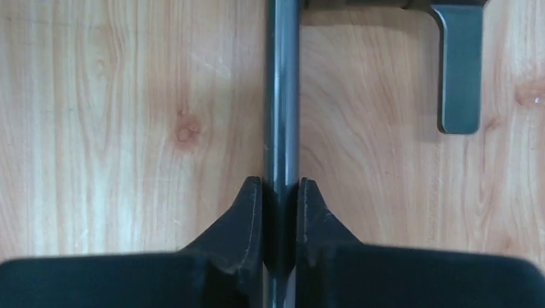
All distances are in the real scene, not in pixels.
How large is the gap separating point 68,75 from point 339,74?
0.370ft

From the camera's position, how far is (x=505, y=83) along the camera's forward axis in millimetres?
164

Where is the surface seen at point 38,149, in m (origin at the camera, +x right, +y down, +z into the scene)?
(-0.095, -0.002, 0.144)

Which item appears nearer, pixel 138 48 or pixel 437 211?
pixel 138 48

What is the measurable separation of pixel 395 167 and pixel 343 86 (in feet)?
0.147

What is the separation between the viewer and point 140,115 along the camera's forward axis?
14.7 centimetres

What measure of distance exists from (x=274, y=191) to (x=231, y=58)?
6.0 centimetres

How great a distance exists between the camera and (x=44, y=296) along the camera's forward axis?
3.3cm

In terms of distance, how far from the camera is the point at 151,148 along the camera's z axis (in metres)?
0.149

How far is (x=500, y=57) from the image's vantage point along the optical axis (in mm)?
162

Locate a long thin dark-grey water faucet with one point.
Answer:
(282, 76)

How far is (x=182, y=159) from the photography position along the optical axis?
0.151 metres

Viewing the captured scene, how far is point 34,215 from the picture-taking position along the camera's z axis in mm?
146

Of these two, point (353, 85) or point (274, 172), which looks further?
point (353, 85)

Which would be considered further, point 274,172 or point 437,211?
point 437,211

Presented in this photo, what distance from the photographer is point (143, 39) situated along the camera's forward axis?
0.475ft

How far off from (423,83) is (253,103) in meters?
0.079

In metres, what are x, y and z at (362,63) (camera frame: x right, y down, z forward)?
(0.040, -0.040, 0.155)
